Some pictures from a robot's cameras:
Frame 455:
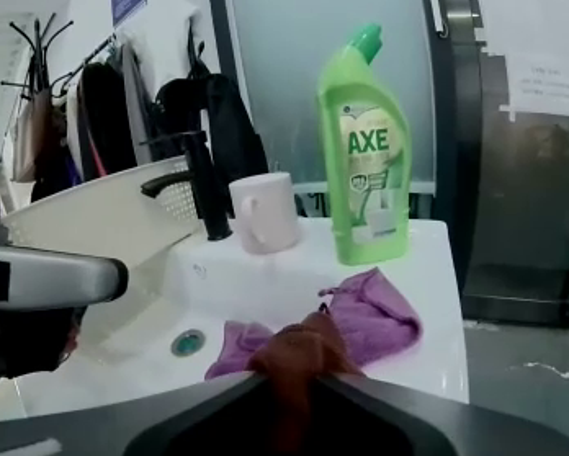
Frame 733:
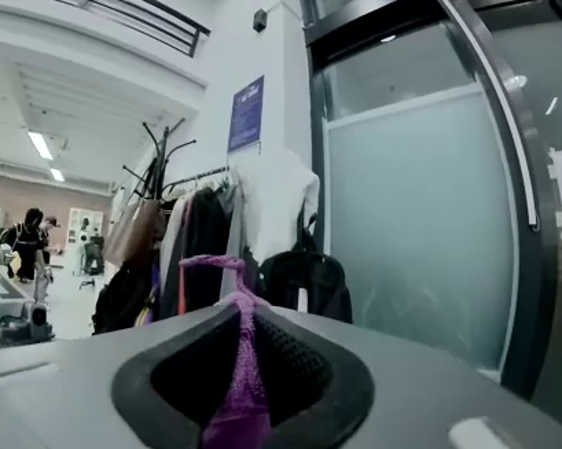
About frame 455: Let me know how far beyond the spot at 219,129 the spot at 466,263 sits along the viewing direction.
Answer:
308 mm
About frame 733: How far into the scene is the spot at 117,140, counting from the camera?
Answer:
2501 mm
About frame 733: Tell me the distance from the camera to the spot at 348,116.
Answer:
1128 mm
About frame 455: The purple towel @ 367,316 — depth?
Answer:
171 mm
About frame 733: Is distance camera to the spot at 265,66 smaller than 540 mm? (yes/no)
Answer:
no
